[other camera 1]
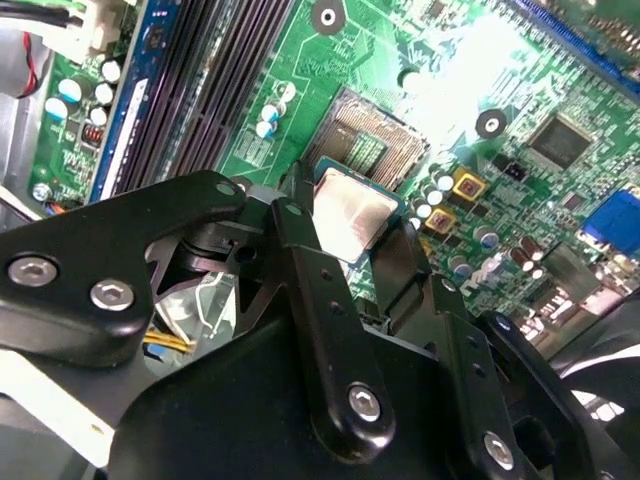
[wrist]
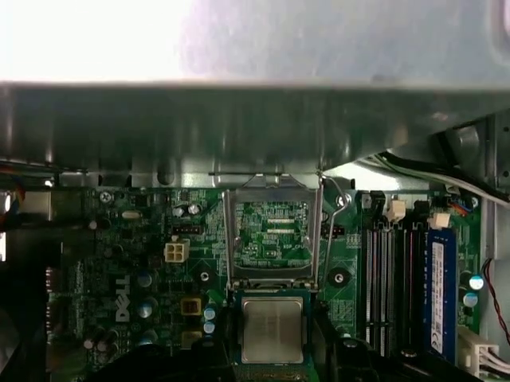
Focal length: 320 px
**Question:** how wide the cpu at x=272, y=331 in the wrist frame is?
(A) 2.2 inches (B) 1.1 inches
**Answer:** B

